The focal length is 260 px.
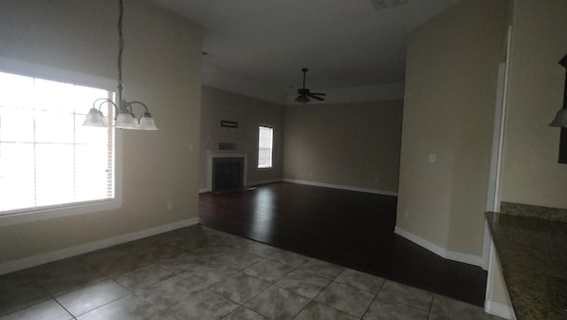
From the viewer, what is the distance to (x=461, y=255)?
320 centimetres

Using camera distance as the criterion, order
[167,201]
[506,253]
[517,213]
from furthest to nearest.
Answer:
[167,201] > [517,213] > [506,253]

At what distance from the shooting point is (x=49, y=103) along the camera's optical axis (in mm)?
2798

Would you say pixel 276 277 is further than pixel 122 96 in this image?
No

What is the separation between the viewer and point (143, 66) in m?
3.46

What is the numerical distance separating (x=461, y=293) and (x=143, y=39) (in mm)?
4659

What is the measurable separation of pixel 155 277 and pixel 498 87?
421 cm

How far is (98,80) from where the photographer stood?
3.05m

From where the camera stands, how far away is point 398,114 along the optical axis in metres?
7.53

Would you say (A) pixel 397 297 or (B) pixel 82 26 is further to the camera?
(B) pixel 82 26

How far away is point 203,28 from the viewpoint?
4.18 m

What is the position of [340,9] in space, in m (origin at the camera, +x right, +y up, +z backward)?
(0.76, 1.98, -3.45)

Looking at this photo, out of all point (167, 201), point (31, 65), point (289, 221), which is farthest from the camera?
point (289, 221)

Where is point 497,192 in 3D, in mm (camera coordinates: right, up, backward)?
(1793, -272, -2169)

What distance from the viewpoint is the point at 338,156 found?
8636mm

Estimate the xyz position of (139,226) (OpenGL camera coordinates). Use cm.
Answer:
(-196, -91, -357)

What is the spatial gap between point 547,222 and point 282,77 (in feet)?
20.0

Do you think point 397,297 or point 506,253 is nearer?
point 506,253

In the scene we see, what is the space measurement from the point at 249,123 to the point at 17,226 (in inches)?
253

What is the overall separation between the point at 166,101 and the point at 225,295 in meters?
2.76

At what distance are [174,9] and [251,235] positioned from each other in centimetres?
338

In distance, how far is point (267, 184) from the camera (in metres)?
8.99

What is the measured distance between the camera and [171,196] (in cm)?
393
